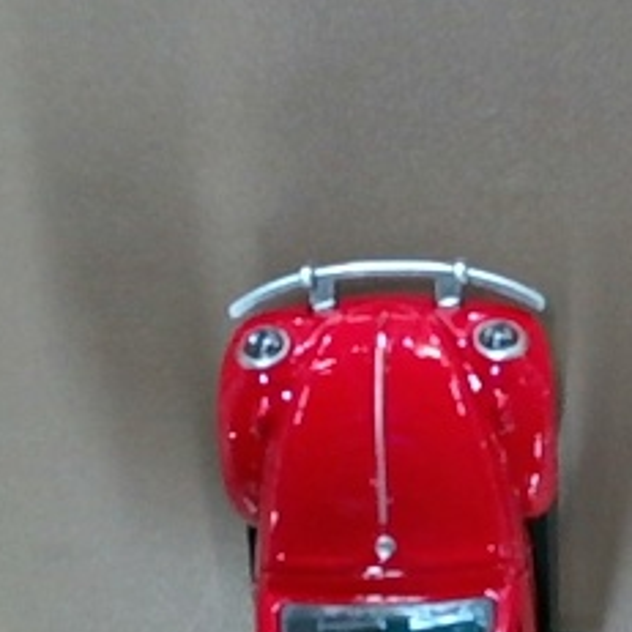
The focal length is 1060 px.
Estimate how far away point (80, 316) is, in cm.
15.3
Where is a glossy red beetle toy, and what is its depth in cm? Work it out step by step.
Location: (387, 417)
Edges: (259, 601), (535, 595)
Apparent size = √((535 - 259)² + (601 - 595)²) = 276 px
Actual size ≈ 3.5 cm
Depth = focal length · actual size / apparent size = 1060 · 3.5 / 276 = 13.4 cm
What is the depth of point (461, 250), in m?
0.150
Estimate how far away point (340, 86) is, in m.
0.146
